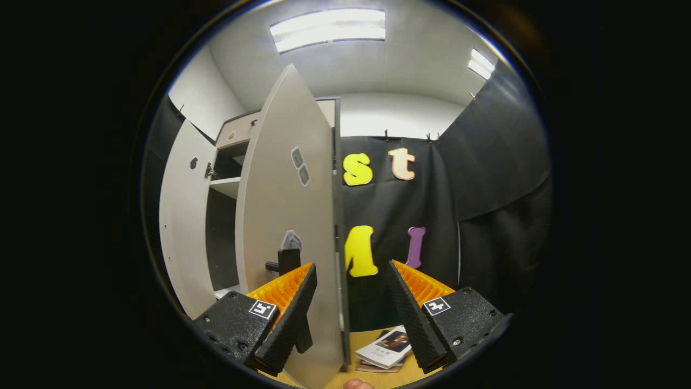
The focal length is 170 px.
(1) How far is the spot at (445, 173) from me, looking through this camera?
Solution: 81.8 cm.
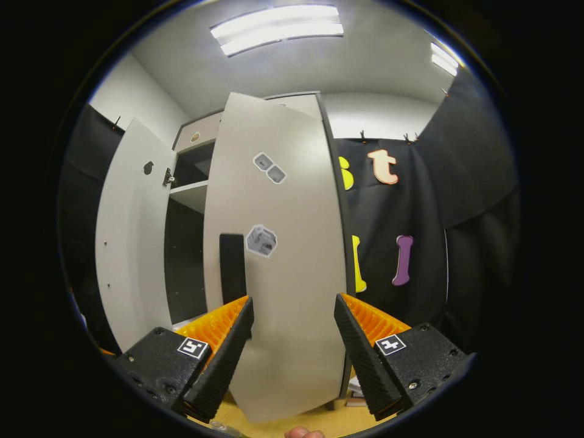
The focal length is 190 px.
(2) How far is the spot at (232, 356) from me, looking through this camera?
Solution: 7.2 cm.
